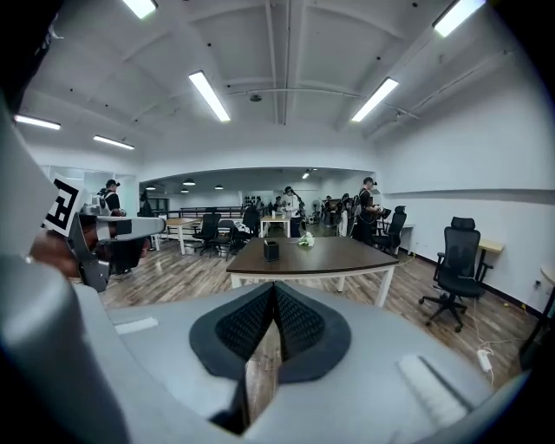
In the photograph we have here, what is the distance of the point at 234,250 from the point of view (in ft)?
10.323

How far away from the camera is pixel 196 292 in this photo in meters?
1.474

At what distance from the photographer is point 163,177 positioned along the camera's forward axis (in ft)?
11.241

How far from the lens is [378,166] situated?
3.232 m

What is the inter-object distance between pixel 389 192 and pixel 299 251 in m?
3.666

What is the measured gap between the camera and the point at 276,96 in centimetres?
213.8

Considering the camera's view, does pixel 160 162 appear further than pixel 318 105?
Yes

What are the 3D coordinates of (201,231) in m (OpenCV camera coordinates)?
(-1.917, 0.358, 3.147)

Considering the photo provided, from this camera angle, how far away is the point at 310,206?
6203 millimetres

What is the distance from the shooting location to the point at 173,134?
127.07 inches

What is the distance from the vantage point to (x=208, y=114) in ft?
9.236

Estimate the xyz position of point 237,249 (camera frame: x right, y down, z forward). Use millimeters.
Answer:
(-966, 787, 3201)

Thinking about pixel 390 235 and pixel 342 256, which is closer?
pixel 342 256

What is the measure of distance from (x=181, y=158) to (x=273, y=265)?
4388mm

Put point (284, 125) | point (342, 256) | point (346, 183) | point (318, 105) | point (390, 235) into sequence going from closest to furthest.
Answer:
point (342, 256) → point (390, 235) → point (318, 105) → point (284, 125) → point (346, 183)

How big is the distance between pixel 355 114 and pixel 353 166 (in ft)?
5.324

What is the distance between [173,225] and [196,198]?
338.3 centimetres

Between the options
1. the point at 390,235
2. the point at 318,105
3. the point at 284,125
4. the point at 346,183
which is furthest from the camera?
the point at 346,183

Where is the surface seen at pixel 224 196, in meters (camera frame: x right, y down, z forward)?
(-2.321, -0.990, 5.689)

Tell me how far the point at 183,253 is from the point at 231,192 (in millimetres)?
3581

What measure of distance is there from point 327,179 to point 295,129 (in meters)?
3.436

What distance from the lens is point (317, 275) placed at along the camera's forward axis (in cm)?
74.9

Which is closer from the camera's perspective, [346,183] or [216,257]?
[216,257]
